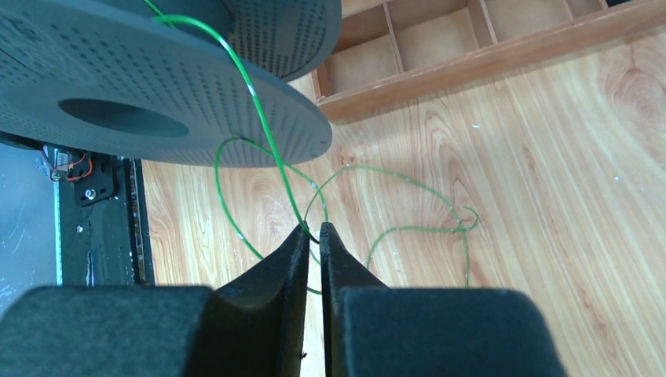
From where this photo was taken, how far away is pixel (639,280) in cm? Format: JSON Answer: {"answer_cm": 27.6}
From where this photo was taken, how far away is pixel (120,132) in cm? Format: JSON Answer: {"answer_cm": 17.8}
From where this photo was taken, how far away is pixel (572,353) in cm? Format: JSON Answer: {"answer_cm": 28.1}
